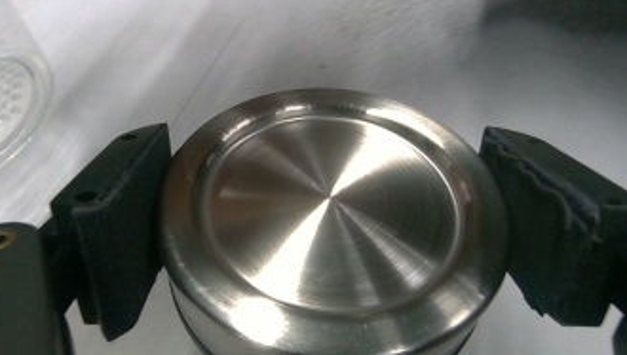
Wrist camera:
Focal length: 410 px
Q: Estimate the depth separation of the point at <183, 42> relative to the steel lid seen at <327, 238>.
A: about 11.8 cm
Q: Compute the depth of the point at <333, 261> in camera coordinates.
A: about 7.7 cm
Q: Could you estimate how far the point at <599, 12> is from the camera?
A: about 23.4 cm
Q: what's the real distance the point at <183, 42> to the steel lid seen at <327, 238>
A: about 15.6 cm
